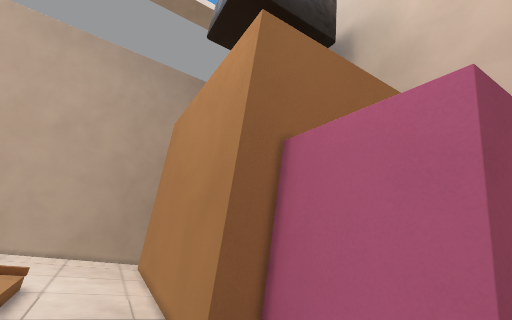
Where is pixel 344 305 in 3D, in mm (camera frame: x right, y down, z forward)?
(163, 269, 484)

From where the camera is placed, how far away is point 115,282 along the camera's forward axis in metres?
1.303

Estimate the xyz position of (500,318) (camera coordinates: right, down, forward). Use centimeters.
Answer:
(28.4, 18.4, 30.5)

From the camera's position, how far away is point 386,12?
57.64 inches

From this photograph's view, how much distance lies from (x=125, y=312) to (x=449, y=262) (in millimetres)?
993

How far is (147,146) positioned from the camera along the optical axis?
2.055m

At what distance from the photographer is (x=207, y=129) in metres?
1.096

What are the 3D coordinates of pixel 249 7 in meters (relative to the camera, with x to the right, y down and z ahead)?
(-0.033, -0.775, 1.334)

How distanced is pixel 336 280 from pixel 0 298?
3.159 ft

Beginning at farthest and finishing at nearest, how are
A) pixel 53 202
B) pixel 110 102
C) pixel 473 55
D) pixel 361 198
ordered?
pixel 110 102 > pixel 53 202 > pixel 473 55 > pixel 361 198

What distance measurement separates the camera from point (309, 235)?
614mm

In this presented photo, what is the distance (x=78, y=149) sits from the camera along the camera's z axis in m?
1.828

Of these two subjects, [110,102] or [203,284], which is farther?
[110,102]

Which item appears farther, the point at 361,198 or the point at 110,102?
the point at 110,102

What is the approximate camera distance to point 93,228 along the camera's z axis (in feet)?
5.874

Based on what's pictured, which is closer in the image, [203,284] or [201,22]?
[203,284]

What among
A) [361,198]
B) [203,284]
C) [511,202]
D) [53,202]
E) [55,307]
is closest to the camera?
[511,202]

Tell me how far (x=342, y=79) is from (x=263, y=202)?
1.972 ft

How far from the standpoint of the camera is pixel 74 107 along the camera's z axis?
6.102 feet

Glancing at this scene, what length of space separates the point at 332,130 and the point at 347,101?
1.429 feet

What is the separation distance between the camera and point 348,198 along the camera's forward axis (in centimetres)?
54.2

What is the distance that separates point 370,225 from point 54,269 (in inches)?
63.61

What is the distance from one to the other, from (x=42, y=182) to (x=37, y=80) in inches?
27.47
